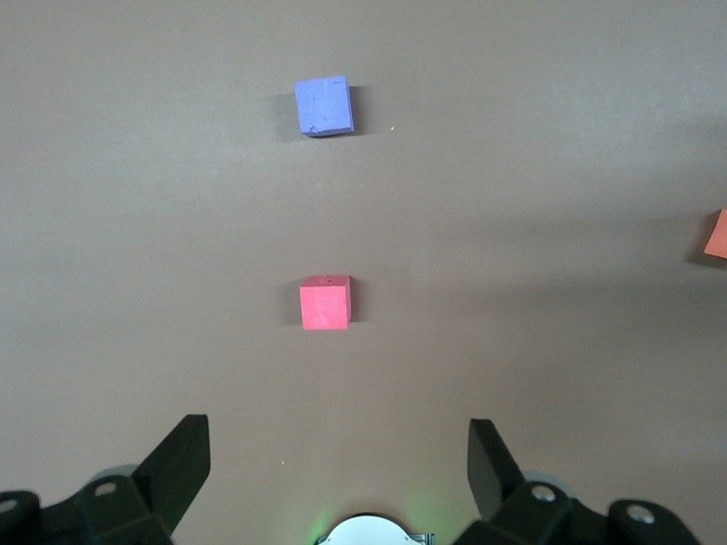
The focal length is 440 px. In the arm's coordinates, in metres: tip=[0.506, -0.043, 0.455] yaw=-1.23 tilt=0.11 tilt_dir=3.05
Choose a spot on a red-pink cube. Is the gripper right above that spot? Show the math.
Red-pink cube: at (325, 302)
Spot straight below the gripper: (374, 260)
Offset right in the picture ≈ -0.063 m
Offset up in the picture ≈ -0.046 m
Picture right, in the arm's axes = (cos(yaw), sin(yaw)) = (cos(-1.23), sin(-1.23)) = (0.334, -0.942)
Picture up, in the arm's axes = (-sin(yaw), cos(yaw)) = (0.942, 0.334)
Move = offset right × picture right + offset up × picture up = -0.063 × (0.334, -0.942) + (-0.046) × (0.942, 0.334) = (-0.064, 0.044) m
Target = tip + move = (0.506, -0.043) + (-0.064, 0.044) = (0.442, 0.001) m
Distance to move = √((-0.064)² + 0.044²) = 0.078 m
Lined up (within 0.02 m)? 0.078 ≥ 0.02, so no
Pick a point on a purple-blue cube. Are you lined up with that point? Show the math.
Purple-blue cube: at (325, 107)
Spot straight below the gripper: (374, 260)
Offset right in the picture ≈ -0.053 m
Offset up in the picture ≈ 0.194 m
Picture right, in the arm's axes = (cos(yaw), sin(yaw)) = (cos(-1.23), sin(-1.23)) = (0.334, -0.942)
Picture up, in the arm's axes = (-sin(yaw), cos(yaw)) = (0.942, 0.334)
Move = offset right × picture right + offset up × picture up = -0.053 × (0.334, -0.942) + 0.194 × (0.942, 0.334) = (0.165, 0.115) m
Target = tip + move = (0.506, -0.043) + (0.165, 0.115) = (0.671, 0.072) m
Distance to move = √(0.165² + 0.115²) = 0.201 m
Lined up (within 0.02 m)? 0.201 ≥ 0.02, so no
